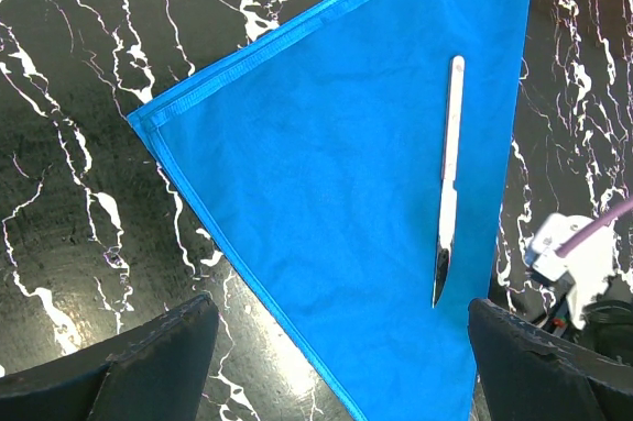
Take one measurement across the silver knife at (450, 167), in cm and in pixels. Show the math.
True span ≈ 22.6 cm
Opposite edges: (441, 294), (459, 55)
Apparent span = √((459 - 441)² + (294 - 55)²) = 240 px
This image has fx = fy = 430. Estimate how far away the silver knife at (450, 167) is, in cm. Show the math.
Depth = focal length × true span / apparent span = 430 × 22.6 / 240 = 40.5 cm
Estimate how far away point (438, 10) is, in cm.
39.1
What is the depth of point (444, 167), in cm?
40.3
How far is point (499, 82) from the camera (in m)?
0.423
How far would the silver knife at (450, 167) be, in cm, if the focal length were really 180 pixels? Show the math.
Depth = focal length × true span / apparent span = 180 × 22.6 / 240 = 17.0 cm
